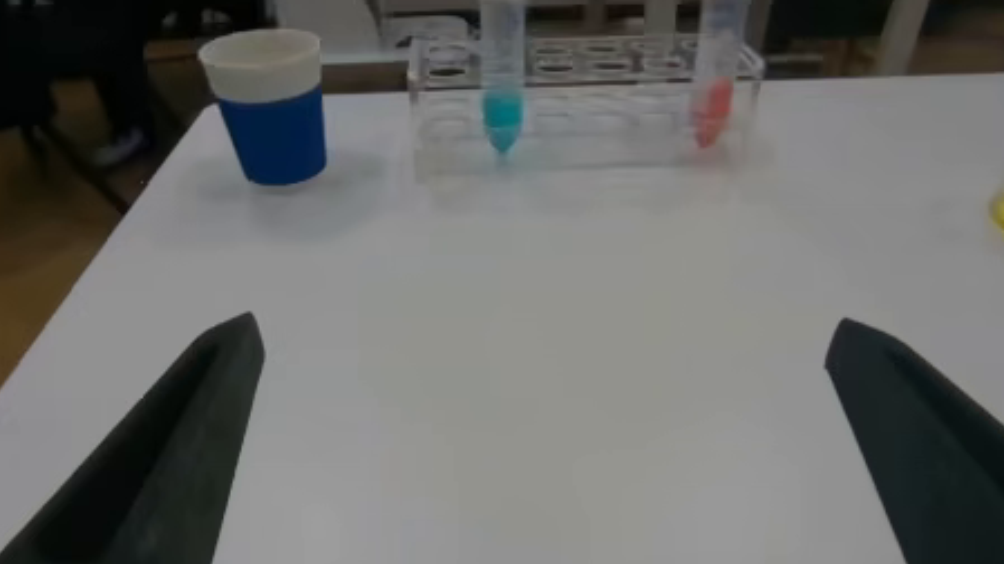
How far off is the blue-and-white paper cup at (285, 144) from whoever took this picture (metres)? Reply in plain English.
Looking through the camera, the blue-and-white paper cup at (285, 144) is about 0.481 metres away.
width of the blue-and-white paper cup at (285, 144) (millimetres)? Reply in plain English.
The estimated width of the blue-and-white paper cup at (285, 144) is 63 millimetres.
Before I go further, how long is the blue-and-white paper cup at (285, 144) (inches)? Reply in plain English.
In the real world, the longest dimension of the blue-and-white paper cup at (285, 144) is about 4.1 inches.
